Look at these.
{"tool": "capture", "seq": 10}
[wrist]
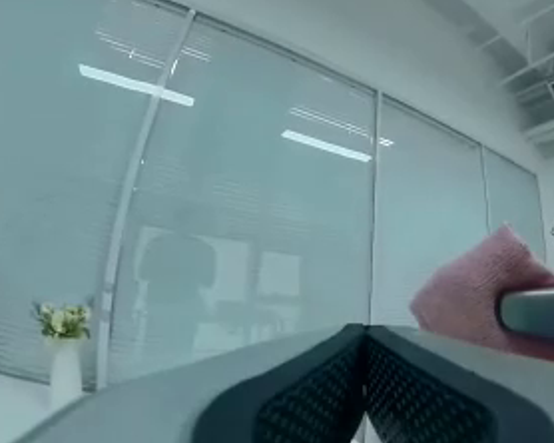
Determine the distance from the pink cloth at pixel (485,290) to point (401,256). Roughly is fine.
Around 5 feet.
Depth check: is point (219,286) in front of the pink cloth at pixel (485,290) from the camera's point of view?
No.
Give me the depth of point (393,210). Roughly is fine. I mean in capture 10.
Around 5 feet.
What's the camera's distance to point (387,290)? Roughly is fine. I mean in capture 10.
Around 5 feet.
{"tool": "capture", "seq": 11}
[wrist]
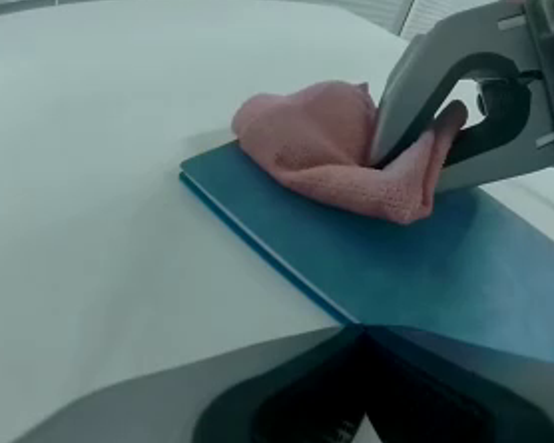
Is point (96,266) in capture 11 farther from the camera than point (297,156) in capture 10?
No.
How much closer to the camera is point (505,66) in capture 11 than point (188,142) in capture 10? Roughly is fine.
4 feet.
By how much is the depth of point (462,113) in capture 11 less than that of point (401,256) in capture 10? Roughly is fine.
5 feet.
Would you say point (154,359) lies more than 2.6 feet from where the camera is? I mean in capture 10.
Yes.
